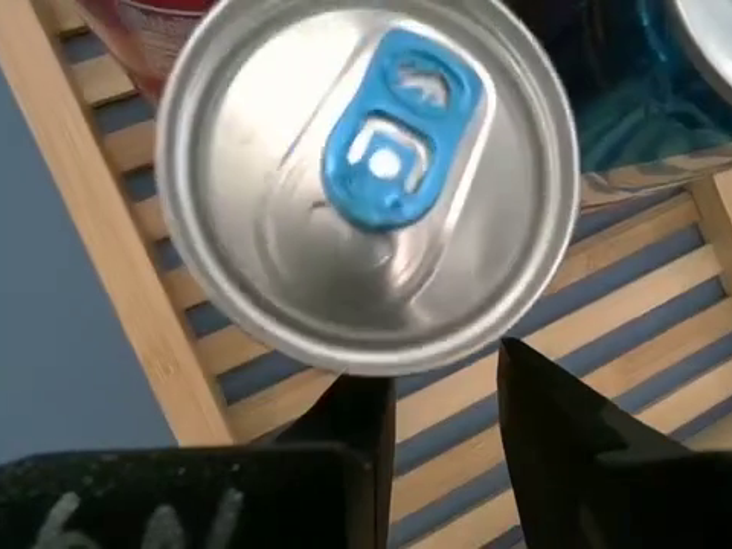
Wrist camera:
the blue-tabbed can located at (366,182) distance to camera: 0.062 metres.
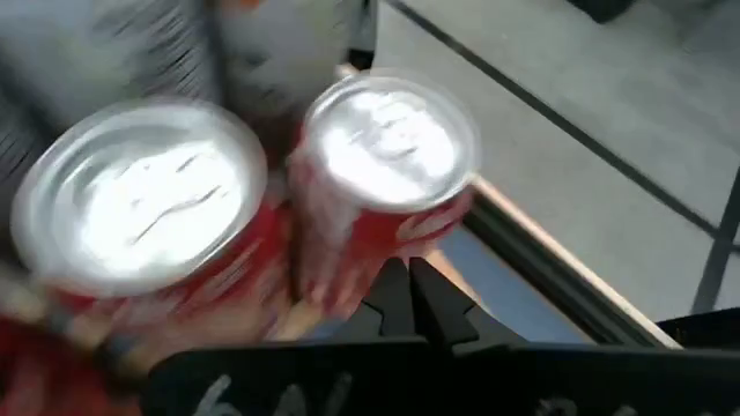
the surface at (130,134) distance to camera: 0.095 metres.
